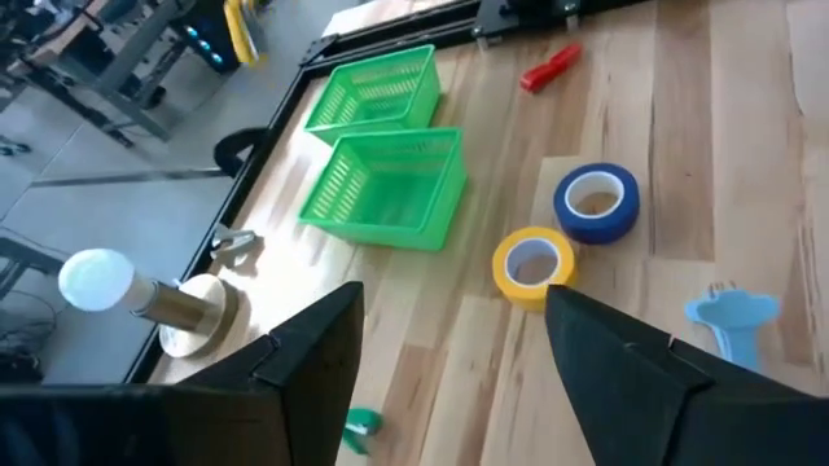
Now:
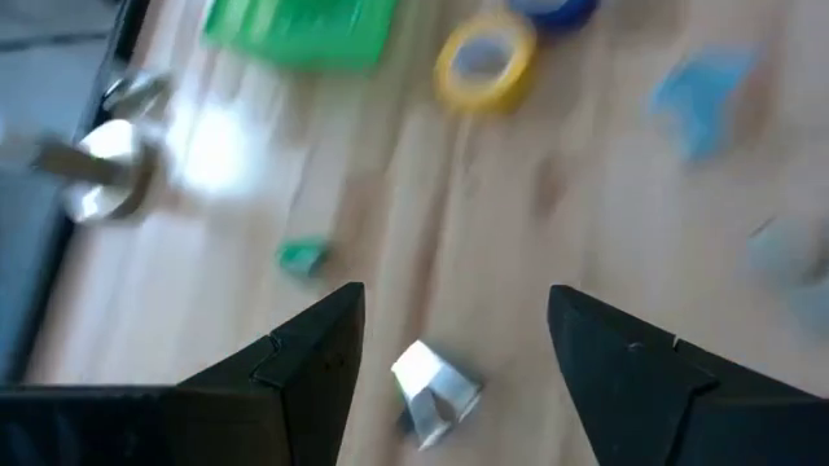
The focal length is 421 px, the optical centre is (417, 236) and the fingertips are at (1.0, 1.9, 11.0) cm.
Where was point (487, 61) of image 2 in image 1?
[535, 265]
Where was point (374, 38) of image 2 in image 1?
[439, 236]
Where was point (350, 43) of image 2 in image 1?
[417, 238]
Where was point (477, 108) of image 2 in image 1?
[526, 304]
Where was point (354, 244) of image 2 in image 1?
[405, 416]
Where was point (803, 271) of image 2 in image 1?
out of view
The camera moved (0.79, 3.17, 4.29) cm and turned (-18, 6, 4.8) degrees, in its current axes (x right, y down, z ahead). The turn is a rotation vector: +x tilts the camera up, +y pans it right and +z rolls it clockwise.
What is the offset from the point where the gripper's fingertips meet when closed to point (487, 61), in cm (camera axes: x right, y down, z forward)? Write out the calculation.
Match in image 1: (535, 265)
Lens distortion: small
Corrected for the turn = (535, 265) rotated by (18, -6, -4.8) degrees = (488, 123)
Disparity in y = 123 - 61 = 62 px
Pixels from centre = 123 - 236 = -113 px
Depth = (focal length * move down - pixels from centre * move ahead) / disparity = (421 * 3.17 - (-113) * 4.29) / 62 = (1334.57 - (-484.77)) / 62 = 1819.34 / 62 = 29.3 cm
Right of the camera = (x - centre x) * depth / focal length = (487 - 417) * 29.3 / 421 = 4.9 cm
Down from the camera = (y - centre y) * depth / focal length = (61 - 236) * 29.3 / 421 = -12.2 cm
From the fingertips = (right, down, depth) - fingertips = (4.9, -12.2, 29.3) - (1.0, 1.9, 11.0) = (3.9, -14.1, 18.3) cm
Would closing now pinch that exact spot? no
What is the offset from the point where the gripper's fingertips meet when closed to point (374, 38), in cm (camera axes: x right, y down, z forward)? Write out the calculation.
Match in image 1: (439, 236)
Lens distortion: small
Corrected for the turn = (439, 236) rotated by (18, -6, -4.8) degrees = (389, 99)
Disparity in y = 99 - 38 = 61 px
Pixels from centre = 99 - 236 = -137 px
Depth = (focal length * move down - pixels from centre * move ahead) / disparity = (421 * 3.17 - (-137) * 4.29) / 61 = (1334.57 - (-587.73)) / 61 = 1922.3 / 61 = 31.5 cm
Right of the camera: about -3.2 cm
Down from the camera: about -15.0 cm
From the fingertips = (right, down, depth) - fingertips = (-3.2, -15.0, 31.5) - (1.0, 1.9, 11.0) = (-4.2, -16.9, 20.5) cm
Would closing now pinch that exact spot? no
